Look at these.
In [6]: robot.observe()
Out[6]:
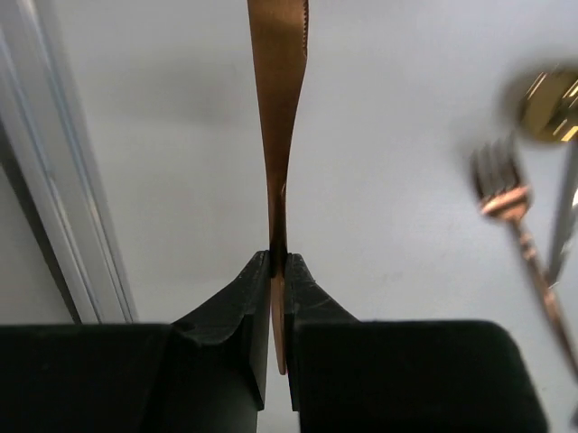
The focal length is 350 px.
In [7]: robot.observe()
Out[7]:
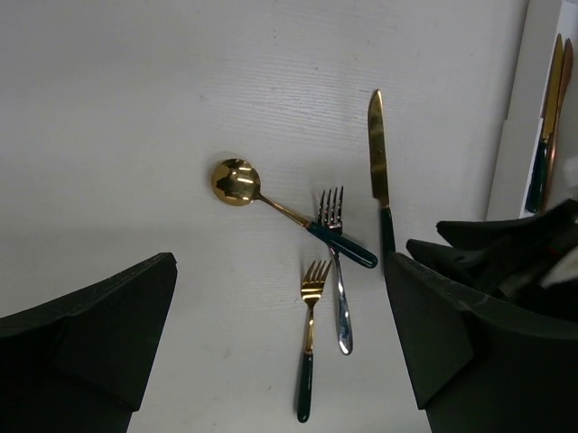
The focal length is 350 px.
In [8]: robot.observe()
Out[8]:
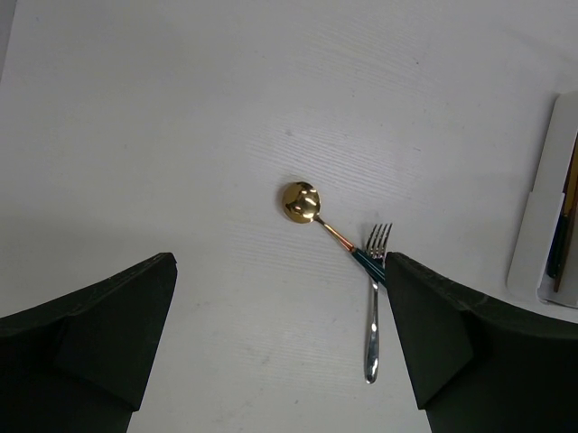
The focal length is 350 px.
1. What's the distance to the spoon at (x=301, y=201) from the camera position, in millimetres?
351 mm
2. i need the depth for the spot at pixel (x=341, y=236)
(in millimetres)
381 mm
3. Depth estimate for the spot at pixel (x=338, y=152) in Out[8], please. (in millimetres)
373 mm
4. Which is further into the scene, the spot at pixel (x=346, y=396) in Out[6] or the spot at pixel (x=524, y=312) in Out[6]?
the spot at pixel (x=524, y=312) in Out[6]
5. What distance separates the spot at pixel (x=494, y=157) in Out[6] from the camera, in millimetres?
196 mm
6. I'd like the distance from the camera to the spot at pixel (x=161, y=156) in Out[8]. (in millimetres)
327 mm
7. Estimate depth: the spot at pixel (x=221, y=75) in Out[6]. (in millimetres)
200 mm
